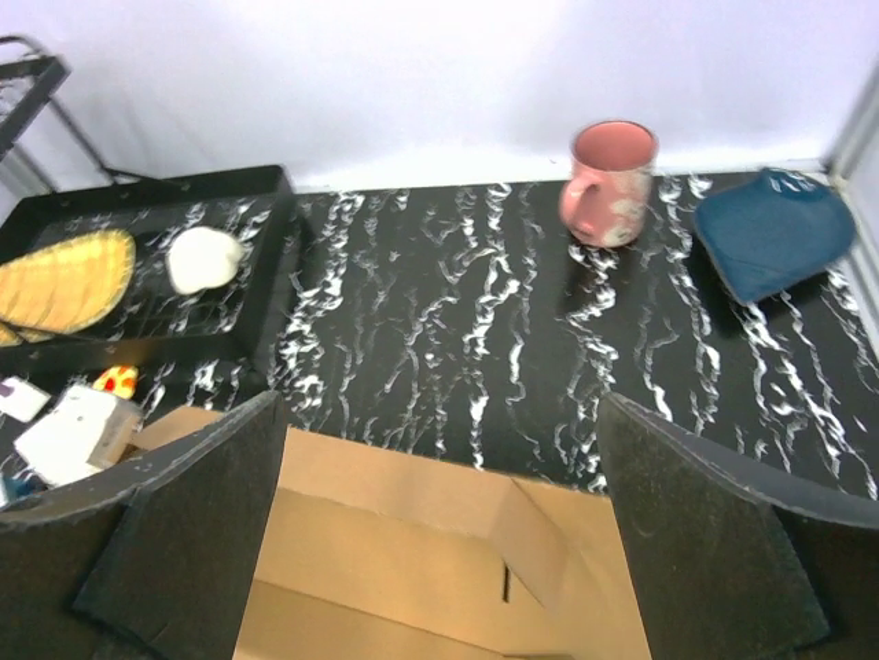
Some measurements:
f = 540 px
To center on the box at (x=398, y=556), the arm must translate left.
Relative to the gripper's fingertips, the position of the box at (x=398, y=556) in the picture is lower.
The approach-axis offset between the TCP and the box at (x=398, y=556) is 57mm.
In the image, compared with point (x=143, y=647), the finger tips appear higher.
